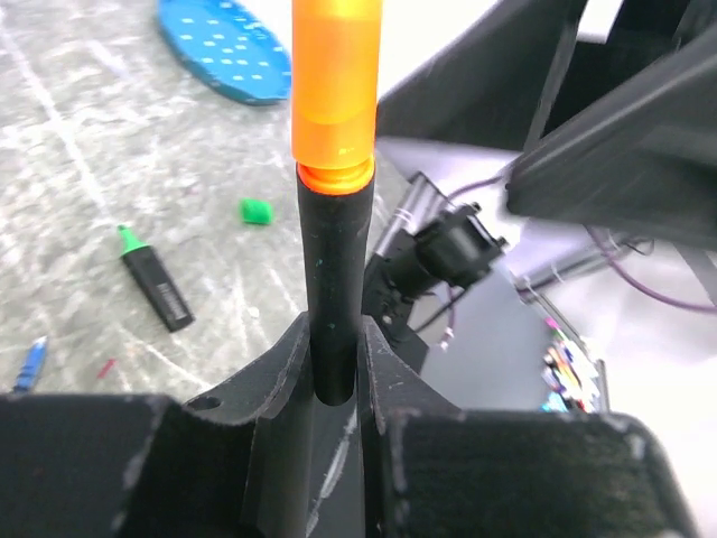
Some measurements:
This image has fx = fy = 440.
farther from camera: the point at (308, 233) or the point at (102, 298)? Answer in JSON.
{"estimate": "point at (102, 298)"}
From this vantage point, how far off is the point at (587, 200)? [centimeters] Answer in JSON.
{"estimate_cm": 9.6}
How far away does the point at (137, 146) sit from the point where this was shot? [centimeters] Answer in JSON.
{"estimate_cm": 42.3}
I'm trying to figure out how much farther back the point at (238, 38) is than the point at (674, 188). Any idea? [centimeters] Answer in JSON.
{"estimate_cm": 50.8}
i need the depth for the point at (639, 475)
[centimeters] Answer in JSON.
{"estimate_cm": 3.0}
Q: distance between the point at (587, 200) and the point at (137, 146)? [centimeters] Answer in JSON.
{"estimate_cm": 43.4}
